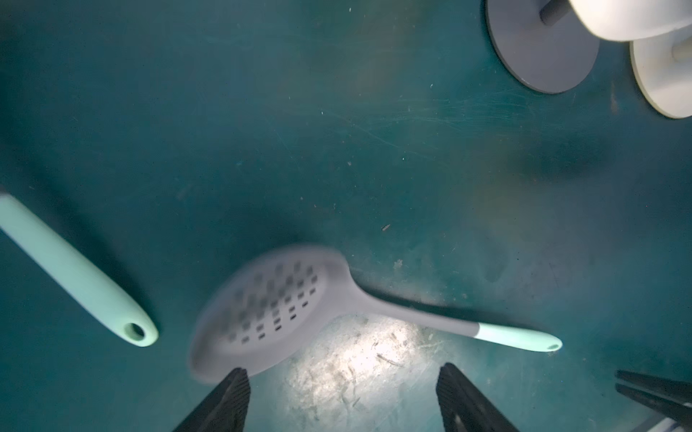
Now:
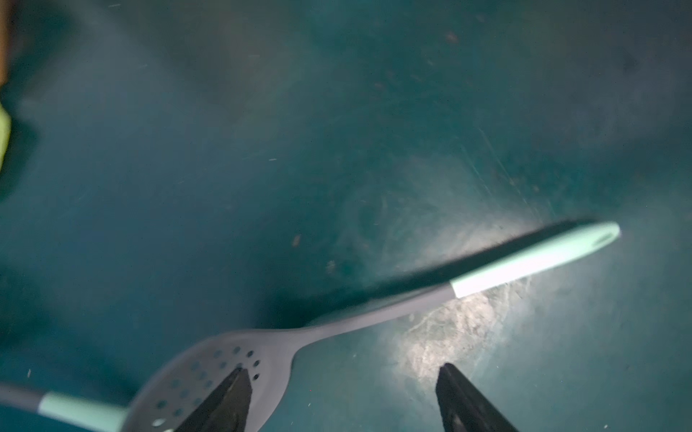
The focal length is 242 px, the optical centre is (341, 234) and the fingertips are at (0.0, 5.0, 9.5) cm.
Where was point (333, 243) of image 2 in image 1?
[409, 248]
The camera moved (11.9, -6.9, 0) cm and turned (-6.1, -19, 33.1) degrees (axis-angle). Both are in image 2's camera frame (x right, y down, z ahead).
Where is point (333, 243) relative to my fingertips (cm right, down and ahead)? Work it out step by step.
Same point in image 1: (409, 248)
Lens distortion: small
Without the rotation = (409, 248) rotated by (6.1, 19, -33.1) degrees = (492, 152)
Parallax in x = 492 - 333 = 159 px
Pixels from centre = 492 - 341 = 151 px
Depth = (focal length · move right - pixels from centre · move ahead) / parallax = (242 · 11.9 - 151 · 0) / 159 = (2879.8 - 0) / 159 = 2879.8 / 159 = 18.1 cm
Right of the camera = (x - centre x) · depth / focal length = (333 - 341) · 18.1 / 242 = -0.6 cm
Down from the camera = (y - centre y) · depth / focal length = (243 - 234) · 18.1 / 242 = 0.7 cm
From the fingertips = (right, down, depth) - fingertips = (-0.6, 0.7, 18.1) - (0.0, 5.0, 9.5) = (-0.6, -4.3, 8.6) cm
If I closed now, would that point be between the fingertips? no
